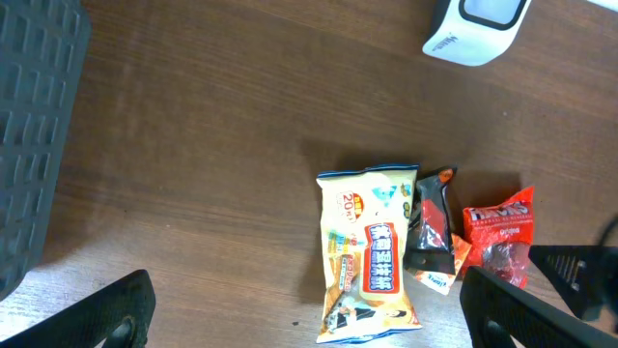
how far is the red snack packet in front of gripper along the direction its pointing
Report lengths in m. Leave out the unit.
Answer:
0.262
Is the target, the red snack packet, left or right of where the fingers are?
Answer:
right
